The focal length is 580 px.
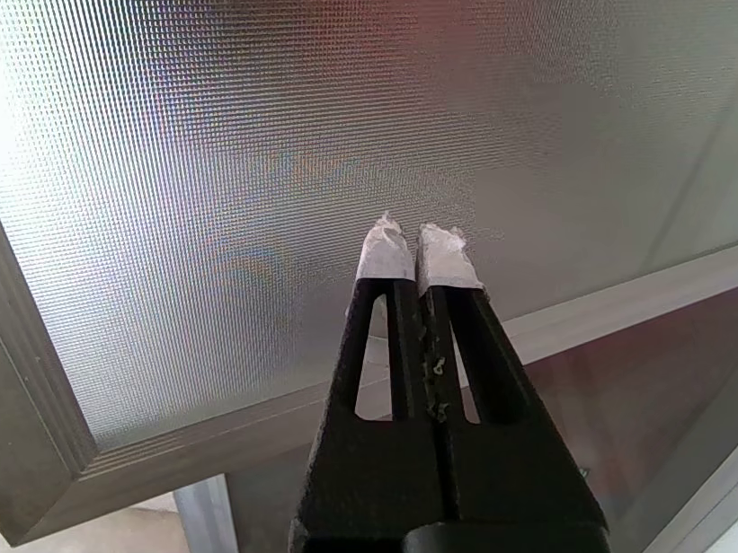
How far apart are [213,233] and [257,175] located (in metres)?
0.026

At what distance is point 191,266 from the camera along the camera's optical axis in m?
0.205

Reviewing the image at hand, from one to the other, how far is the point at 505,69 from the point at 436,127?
1.42 inches

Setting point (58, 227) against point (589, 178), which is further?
point (589, 178)

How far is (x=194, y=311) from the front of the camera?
216mm

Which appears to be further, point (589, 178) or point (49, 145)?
point (589, 178)

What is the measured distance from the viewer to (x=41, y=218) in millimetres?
181

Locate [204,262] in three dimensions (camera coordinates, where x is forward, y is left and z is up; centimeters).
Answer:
(20.6, 5.9, 0.5)

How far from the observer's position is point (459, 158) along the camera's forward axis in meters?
0.226

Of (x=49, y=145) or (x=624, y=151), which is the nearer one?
(x=49, y=145)

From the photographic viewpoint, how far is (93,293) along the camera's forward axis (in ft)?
0.655

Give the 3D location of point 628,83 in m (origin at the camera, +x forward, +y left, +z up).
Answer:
(0.251, -0.114, 0.085)

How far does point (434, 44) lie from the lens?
211 millimetres

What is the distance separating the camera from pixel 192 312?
217mm

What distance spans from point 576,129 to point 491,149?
45 mm

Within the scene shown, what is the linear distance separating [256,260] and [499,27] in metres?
0.126

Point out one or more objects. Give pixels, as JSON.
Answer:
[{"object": "door", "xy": [234, 118]}]

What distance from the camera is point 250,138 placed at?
20.4 centimetres
